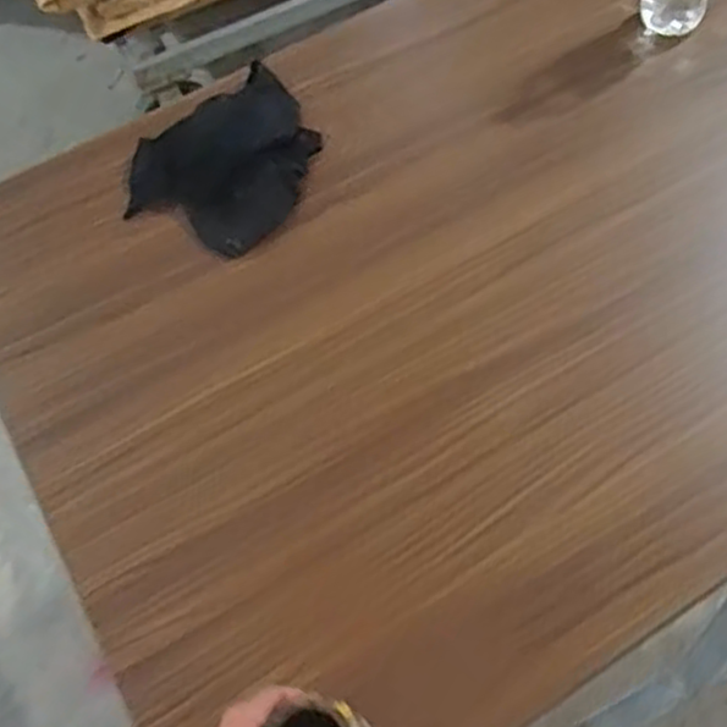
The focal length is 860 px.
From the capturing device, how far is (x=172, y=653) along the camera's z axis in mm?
602

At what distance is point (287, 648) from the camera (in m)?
0.595

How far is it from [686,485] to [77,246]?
0.575 meters

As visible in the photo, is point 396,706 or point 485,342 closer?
point 396,706

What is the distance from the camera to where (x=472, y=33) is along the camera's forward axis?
3.032 feet

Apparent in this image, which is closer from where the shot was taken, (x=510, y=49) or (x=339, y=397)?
(x=339, y=397)

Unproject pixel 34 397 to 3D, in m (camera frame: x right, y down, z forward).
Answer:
(-0.274, 0.029, 0.736)

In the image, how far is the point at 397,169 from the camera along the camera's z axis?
2.732ft

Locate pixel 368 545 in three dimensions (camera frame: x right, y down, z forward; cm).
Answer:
(0.4, 13.3, 62.8)

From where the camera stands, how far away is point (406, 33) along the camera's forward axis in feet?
3.061

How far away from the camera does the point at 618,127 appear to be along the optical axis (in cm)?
82.7

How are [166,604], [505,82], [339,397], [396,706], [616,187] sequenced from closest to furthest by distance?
[396,706]
[166,604]
[339,397]
[616,187]
[505,82]

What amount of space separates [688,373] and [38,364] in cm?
54.0

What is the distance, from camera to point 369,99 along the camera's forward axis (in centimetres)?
88.2

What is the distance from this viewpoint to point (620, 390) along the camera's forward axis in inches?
26.25

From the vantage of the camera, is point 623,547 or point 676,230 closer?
point 623,547

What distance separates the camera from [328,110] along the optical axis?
0.873 meters

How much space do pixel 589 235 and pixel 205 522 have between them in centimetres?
41.1

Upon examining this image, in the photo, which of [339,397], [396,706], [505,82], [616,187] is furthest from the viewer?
[505,82]

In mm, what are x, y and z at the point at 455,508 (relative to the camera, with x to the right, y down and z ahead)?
(68, 108, 636)

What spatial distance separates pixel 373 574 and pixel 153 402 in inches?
9.61

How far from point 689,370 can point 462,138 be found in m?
0.335

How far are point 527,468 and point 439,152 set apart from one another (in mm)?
355
